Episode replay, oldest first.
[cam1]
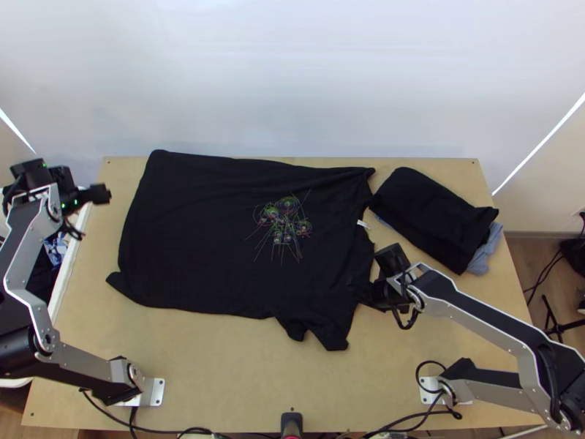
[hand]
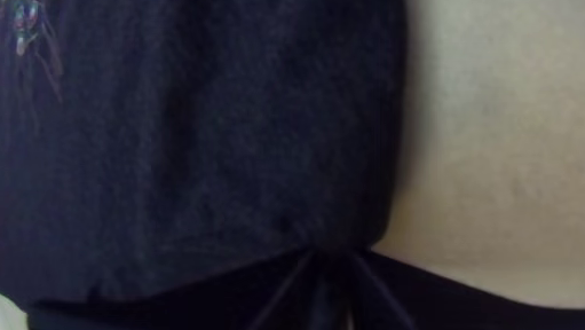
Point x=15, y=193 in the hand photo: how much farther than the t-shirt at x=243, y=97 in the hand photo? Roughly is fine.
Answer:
About 0.13m
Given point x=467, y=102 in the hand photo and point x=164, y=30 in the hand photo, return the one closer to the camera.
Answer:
Point x=467, y=102 in the hand photo
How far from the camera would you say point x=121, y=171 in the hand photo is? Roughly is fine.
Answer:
About 0.17m
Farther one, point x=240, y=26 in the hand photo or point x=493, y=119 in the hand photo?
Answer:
Point x=240, y=26 in the hand photo
